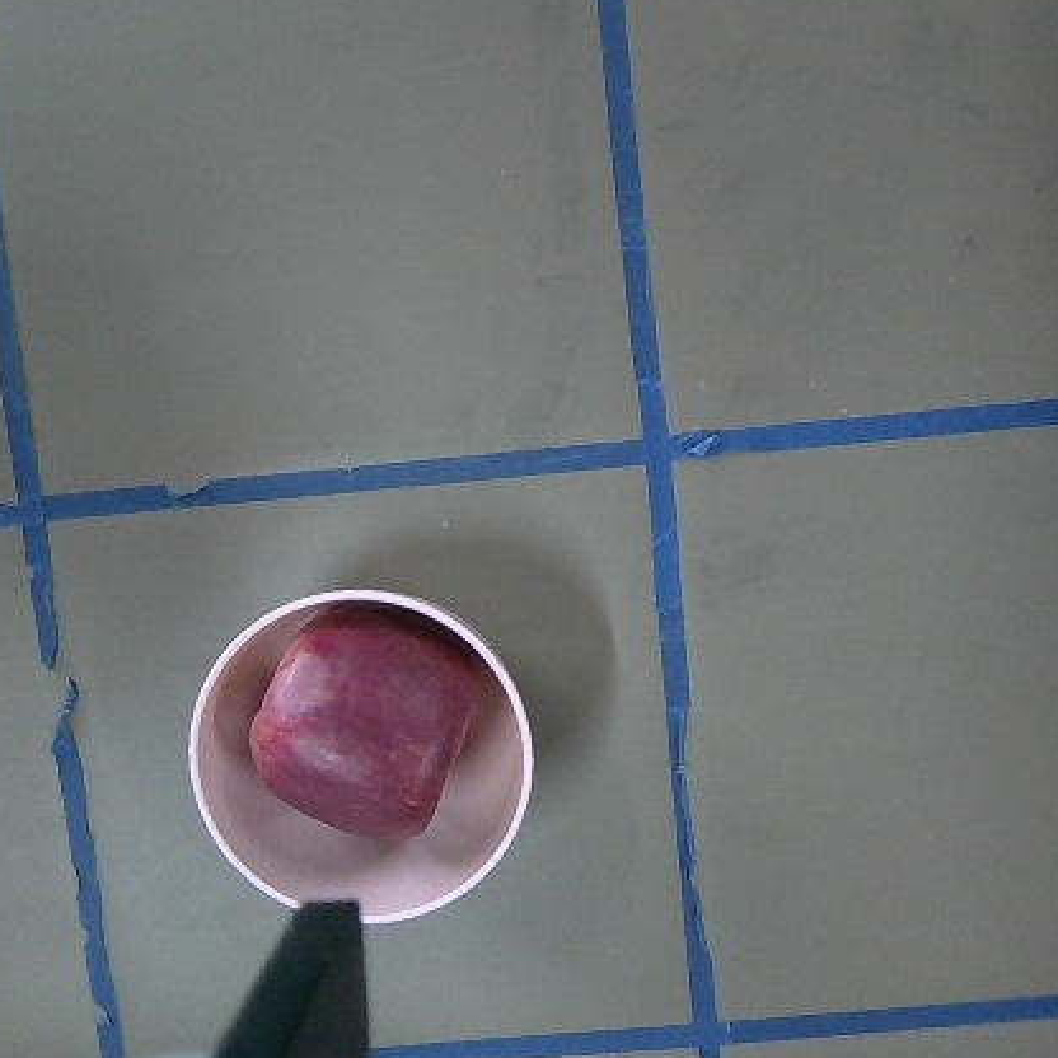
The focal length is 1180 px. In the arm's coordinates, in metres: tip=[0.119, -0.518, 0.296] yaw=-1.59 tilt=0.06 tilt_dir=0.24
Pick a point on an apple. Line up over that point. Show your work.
Apple: pixel (372, 698)
Where the gripper would land: (678, 609)
Error right in the image ≈ -0.108 m
Error up in the image ≈ -0.022 m
Image right, in the arm's axes = (cos(yaw), sin(yaw)) = (cos(-1.59), sin(-1.59)) = (-0.019, -1.000)
Image up, in the arm's axes = (-sin(yaw), cos(yaw)) = (1.000, -0.019)
Move = error right · image right + error up · image up = -0.108 · (-0.019, -1.000) + (-0.022) · (1.000, -0.019) = (-0.020, 0.108) m
New position = tip + move = (0.119, -0.518) + (-0.020, 0.108) = (0.099, -0.410) m
Length of the move = √((-0.020)² + 0.108²) = 0.110 m
Lined up before the move (within 0.02 m)? 0.110 ≥ 0.02, so no
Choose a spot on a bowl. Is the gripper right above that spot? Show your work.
Bowl: pixel (293, 855)
Where the gripper would land: (678, 609)
Error right in the image ≈ -0.143 m
Error up in the image ≈ -0.084 m
Image right, in the arm's axes = (cos(yaw), sin(yaw)) = (cos(-1.59), sin(-1.59)) = (-0.019, -1.000)
Image up, in the arm's axes = (-sin(yaw), cos(yaw)) = (1.000, -0.019)
Move = error right · image right + error up · image up = -0.143 · (-0.019, -1.000) + (-0.084) · (1.000, -0.019) = (-0.081, 0.145) m
New position = tip + move = (0.119, -0.518) + (-0.081, 0.145) = (0.038, -0.373) m
Length of the move = √((-0.081)² + 0.145²) = 0.166 m
Lined up (within 0.02 m)? 0.166 ≥ 0.02, so no
